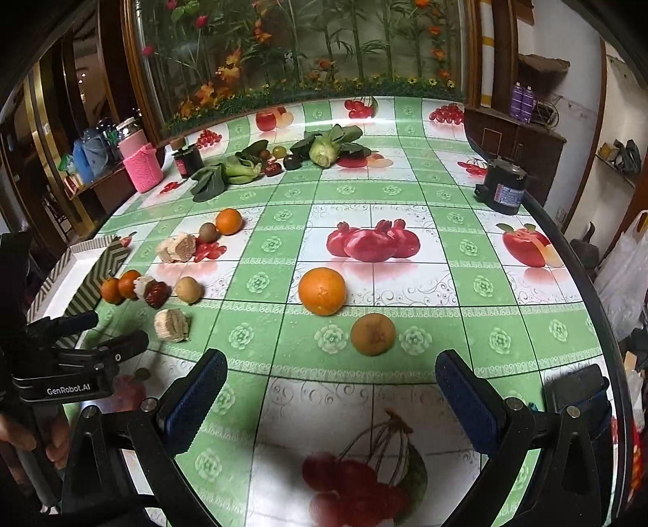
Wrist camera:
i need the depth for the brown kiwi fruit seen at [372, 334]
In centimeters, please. 15.0 centimeters
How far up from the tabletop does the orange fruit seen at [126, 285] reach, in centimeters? 2.5 centimeters
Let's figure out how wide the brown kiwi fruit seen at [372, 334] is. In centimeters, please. 2.9 centimeters
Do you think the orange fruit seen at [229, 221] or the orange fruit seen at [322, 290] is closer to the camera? the orange fruit seen at [322, 290]
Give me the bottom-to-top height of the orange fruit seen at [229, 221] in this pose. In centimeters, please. 2.4 centimeters
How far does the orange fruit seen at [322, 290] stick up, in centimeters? 2.9 centimeters
